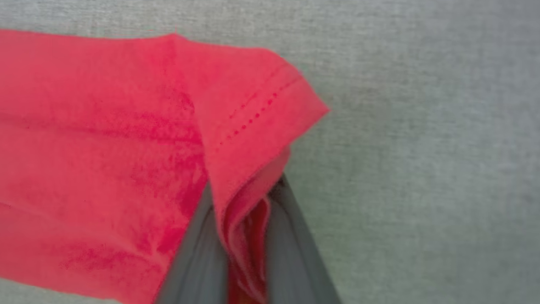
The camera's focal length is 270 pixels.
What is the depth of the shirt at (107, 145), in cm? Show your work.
Physical size ≈ 12.9 cm
Opposite edges: (102, 298), (112, 39)
Size in pixels = √((112 − 102)² + (298 − 39)²) = 259 px
Distance from the camera = focal length × physical size ÷ size in pixels = 270 × 12.9 ÷ 259 = 13.4 cm
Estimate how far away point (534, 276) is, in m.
0.109
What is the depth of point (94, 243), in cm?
13.2
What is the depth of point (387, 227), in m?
0.117
